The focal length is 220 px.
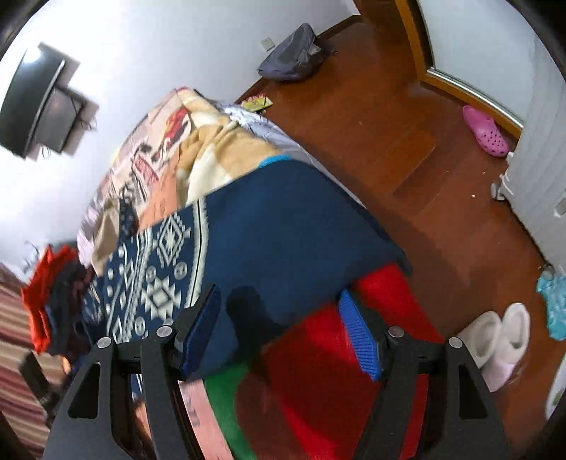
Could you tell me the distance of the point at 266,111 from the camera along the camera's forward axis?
116.1cm

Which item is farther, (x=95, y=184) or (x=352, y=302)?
(x=95, y=184)

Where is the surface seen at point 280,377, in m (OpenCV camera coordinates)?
(0.002, 0.076, 0.097)

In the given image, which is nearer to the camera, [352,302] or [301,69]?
[352,302]

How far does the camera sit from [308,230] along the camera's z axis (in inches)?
5.47

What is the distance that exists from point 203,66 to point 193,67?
0.064 m

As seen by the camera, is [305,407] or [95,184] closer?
[305,407]

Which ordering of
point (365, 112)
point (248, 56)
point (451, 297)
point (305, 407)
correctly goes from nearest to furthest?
point (305, 407), point (451, 297), point (365, 112), point (248, 56)

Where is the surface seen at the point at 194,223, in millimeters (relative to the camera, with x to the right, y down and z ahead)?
(-70, -9, 179)

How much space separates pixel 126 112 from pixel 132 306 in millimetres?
1465

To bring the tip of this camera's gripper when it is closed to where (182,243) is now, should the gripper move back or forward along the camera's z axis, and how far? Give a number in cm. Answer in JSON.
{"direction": "forward", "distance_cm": 4.2}

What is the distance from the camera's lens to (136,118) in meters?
1.065

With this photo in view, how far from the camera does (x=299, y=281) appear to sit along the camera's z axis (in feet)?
0.397

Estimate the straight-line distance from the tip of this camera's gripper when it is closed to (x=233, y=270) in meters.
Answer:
0.034

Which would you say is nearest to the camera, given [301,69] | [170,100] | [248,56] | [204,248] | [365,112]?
[204,248]

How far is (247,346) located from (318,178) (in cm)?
13.5

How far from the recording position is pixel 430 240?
0.520 m

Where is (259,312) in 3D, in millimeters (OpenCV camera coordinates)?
(-10, 46, 119)

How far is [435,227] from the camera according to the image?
0.519m

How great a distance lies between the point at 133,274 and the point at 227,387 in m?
0.135

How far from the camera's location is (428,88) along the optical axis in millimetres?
614

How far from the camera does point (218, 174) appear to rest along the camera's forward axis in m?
0.231

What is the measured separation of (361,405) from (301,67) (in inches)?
54.65

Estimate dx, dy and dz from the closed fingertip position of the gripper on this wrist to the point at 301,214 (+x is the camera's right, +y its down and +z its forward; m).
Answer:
(0.016, -0.050, 0.020)

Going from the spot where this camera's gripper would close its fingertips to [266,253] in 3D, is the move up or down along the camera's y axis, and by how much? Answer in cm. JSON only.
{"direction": "up", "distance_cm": 2.4}

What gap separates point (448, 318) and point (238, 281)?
2.001ft

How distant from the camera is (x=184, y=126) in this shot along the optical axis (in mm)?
456
